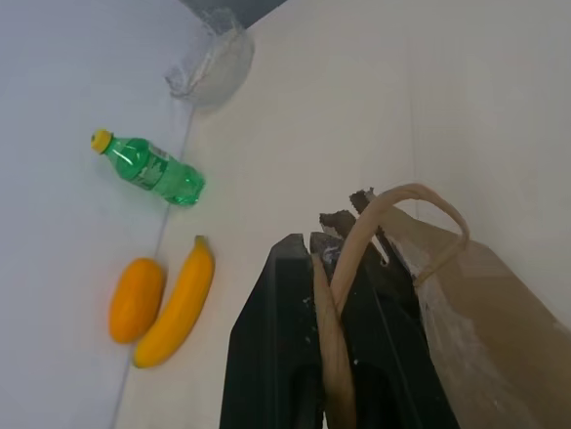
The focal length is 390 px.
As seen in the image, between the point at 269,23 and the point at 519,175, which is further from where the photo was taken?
the point at 269,23

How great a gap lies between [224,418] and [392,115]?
36.4 centimetres

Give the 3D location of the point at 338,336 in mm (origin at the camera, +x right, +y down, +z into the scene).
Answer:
(8, 19, 61)

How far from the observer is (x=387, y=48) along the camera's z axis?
0.42 metres

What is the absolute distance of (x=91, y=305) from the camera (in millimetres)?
485

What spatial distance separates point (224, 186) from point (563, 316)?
1.320ft

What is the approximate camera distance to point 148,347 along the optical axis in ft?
1.46

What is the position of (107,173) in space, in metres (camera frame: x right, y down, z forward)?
(-0.251, -0.058, 0.540)

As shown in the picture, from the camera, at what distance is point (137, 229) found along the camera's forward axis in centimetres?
55.9

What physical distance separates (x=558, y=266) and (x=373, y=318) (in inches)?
9.31

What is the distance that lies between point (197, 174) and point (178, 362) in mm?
256

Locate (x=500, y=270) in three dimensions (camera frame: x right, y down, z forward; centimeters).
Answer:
(13.7, 3.6, 24.8)

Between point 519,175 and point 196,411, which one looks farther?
point 196,411

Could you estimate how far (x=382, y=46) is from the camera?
0.42 m

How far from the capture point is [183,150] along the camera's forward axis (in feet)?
2.14

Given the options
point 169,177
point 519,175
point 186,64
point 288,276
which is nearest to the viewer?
point 288,276

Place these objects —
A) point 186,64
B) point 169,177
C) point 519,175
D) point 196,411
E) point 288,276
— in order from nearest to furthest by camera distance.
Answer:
point 288,276 → point 519,175 → point 196,411 → point 169,177 → point 186,64

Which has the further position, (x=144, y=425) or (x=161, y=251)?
(x=161, y=251)

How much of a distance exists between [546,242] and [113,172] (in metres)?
0.52

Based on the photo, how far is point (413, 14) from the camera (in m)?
0.41

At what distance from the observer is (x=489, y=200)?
0.28 metres

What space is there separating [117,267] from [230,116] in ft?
0.90

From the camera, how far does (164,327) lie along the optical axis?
1.440 ft
